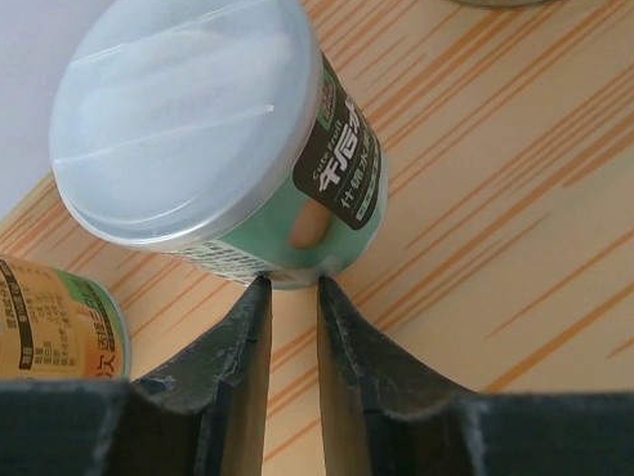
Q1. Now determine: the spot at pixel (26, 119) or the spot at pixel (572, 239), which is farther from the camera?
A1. spot at pixel (26, 119)

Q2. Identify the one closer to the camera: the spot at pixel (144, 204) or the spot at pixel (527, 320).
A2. spot at pixel (144, 204)

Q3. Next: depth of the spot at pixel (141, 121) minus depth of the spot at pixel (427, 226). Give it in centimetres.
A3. -4.6

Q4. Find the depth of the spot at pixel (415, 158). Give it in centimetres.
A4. 15.3

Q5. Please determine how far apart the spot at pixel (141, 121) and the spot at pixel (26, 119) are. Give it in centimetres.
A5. 58.9

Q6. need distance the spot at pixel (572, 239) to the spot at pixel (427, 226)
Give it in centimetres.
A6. 3.8

